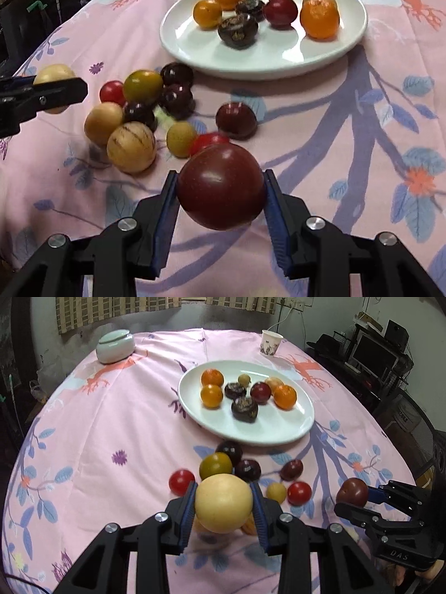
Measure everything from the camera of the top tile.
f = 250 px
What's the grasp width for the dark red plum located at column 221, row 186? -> approximately 3.9 centimeters
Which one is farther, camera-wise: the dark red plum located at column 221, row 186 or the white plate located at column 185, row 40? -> the white plate
